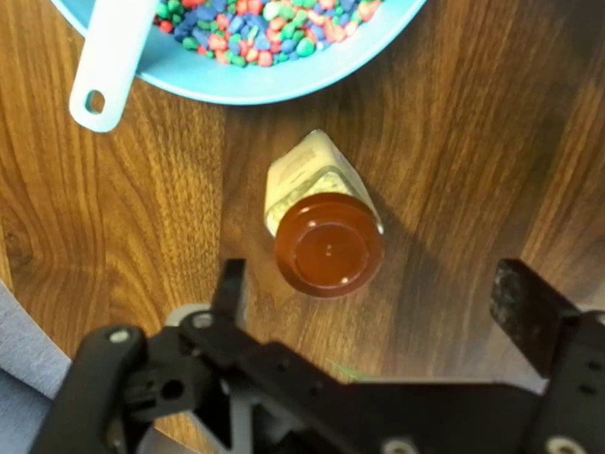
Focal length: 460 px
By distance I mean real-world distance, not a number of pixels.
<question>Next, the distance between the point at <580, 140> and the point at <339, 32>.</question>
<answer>The distance from the point at <580, 140> to the point at <339, 32> is 17.0 centimetres.</answer>
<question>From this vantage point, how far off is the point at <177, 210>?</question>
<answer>Seen from the camera, the point at <177, 210> lies at a depth of 28.7 centimetres.</answer>
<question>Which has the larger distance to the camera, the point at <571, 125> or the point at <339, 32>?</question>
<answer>Depth comparison of the point at <571, 125> and the point at <339, 32>: the farther is the point at <571, 125>.</answer>
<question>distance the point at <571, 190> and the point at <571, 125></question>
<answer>The straight-line distance between the point at <571, 190> and the point at <571, 125> is 4.2 centimetres.</answer>
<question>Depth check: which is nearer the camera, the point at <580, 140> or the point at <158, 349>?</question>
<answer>In this photo, of the point at <580, 140> and the point at <158, 349>, the one closer to the camera is the point at <158, 349>.</answer>
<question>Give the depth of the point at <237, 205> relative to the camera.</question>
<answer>From the lens, the point at <237, 205> is about 28.7 centimetres away.</answer>
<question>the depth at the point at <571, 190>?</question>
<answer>Relative to the camera, the point at <571, 190> sits at a depth of 29.5 centimetres.</answer>
